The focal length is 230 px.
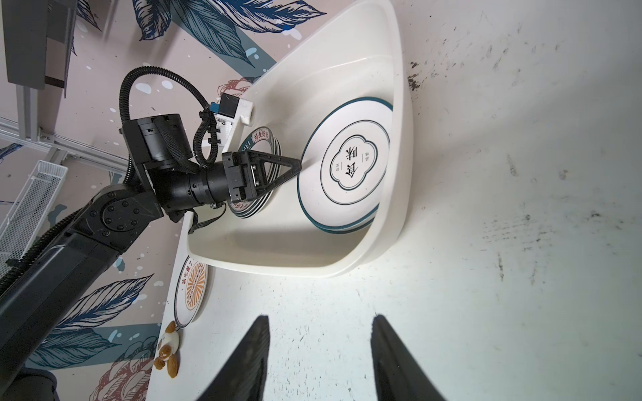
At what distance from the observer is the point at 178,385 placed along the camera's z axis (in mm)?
498

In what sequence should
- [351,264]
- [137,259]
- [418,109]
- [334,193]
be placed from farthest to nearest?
[137,259] > [334,193] > [418,109] > [351,264]

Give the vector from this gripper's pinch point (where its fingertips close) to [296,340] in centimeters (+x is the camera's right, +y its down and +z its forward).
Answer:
(-3.2, 13.7, 22.1)

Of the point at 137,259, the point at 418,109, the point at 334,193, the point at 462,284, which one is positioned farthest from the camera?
the point at 137,259

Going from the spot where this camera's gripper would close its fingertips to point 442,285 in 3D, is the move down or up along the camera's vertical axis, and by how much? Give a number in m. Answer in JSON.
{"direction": "down", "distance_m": 0.028}

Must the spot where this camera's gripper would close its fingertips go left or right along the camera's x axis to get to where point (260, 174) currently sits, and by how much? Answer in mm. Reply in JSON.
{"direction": "left", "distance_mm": 83}

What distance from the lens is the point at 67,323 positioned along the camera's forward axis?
0.59 m

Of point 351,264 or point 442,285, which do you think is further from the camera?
point 442,285

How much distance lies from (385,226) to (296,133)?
1.052 feet

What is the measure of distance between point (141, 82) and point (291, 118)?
1.282 feet

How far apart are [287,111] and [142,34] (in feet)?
1.06

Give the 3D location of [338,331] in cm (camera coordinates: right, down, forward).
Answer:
(2.2, 15.3, 27.5)

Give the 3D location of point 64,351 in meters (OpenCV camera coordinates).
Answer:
(-0.650, 0.368, 0.572)

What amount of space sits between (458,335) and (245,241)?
0.39 meters

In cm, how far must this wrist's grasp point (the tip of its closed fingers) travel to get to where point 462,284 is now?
17.3

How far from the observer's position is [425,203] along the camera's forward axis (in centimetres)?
24.5

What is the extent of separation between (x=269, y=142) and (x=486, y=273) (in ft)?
1.32

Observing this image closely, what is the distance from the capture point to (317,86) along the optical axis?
41.1 centimetres

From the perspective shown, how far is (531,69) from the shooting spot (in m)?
0.21

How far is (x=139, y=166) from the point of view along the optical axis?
0.28 metres

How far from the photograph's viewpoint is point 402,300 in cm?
23.6

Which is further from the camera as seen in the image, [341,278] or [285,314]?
[285,314]

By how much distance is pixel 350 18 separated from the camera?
0.30 m

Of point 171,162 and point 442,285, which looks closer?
point 442,285

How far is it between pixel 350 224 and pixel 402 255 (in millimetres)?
68

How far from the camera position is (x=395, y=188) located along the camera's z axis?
0.604 feet

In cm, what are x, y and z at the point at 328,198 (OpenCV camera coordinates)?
(1.3, 0.2, 33.7)
